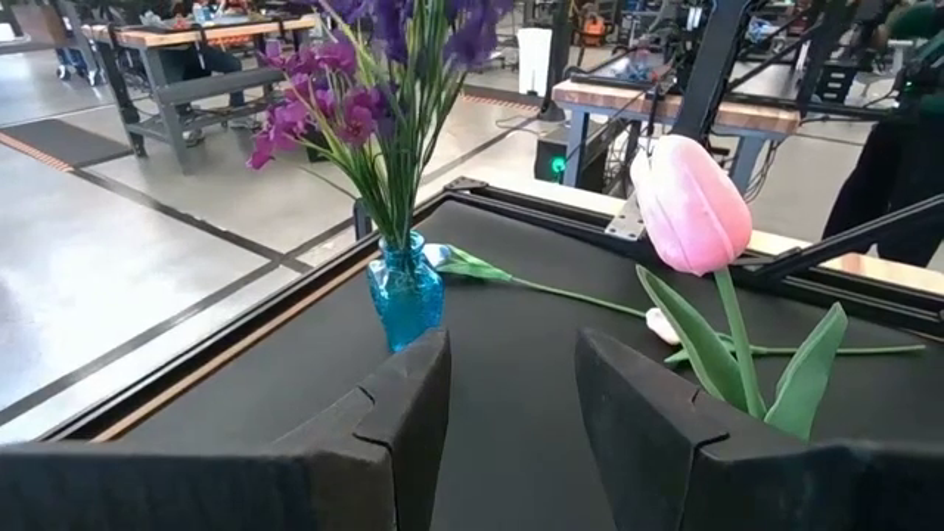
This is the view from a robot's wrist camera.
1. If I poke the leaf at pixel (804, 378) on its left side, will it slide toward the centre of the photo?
no
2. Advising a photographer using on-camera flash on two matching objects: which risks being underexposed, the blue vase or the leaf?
the blue vase
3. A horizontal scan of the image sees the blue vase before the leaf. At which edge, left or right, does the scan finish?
right
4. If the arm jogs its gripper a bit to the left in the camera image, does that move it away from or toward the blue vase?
toward
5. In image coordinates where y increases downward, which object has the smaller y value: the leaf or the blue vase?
the blue vase
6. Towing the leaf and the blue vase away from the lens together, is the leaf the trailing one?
yes
